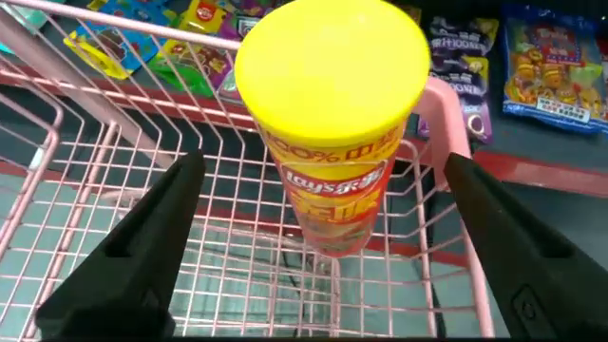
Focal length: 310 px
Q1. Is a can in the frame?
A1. yes

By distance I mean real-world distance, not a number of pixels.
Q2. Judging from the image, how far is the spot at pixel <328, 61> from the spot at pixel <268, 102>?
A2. 2.7 cm

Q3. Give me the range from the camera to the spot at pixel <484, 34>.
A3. 51.9 cm

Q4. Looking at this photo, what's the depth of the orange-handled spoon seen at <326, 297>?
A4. no orange-handled spoon in this image

